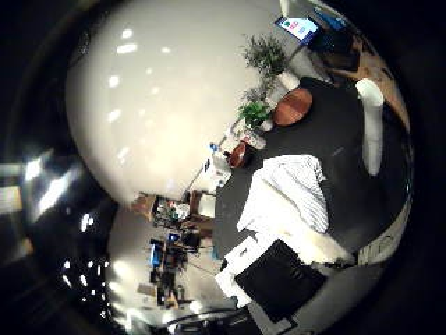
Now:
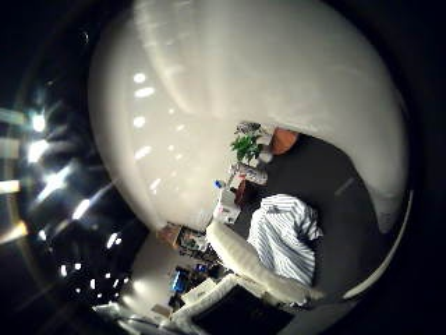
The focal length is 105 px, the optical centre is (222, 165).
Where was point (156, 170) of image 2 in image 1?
[134, 132]
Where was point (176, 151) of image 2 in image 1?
[164, 109]
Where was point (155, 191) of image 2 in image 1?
[129, 158]
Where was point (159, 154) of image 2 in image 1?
[142, 112]
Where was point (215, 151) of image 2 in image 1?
[211, 113]
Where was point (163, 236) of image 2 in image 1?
[137, 208]
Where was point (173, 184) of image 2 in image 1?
[153, 149]
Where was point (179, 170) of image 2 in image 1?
[163, 132]
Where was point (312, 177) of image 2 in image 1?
[313, 145]
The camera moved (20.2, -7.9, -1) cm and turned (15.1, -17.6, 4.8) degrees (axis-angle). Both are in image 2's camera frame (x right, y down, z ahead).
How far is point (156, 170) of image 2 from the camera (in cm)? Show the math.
Match in image 1: (134, 132)
Lens distortion: too large to triangulate
Estimated depth ≈ 124.1 cm
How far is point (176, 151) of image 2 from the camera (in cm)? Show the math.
Match in image 1: (164, 109)
Lens distortion: too large to triangulate
Estimated depth ≈ 98.5 cm
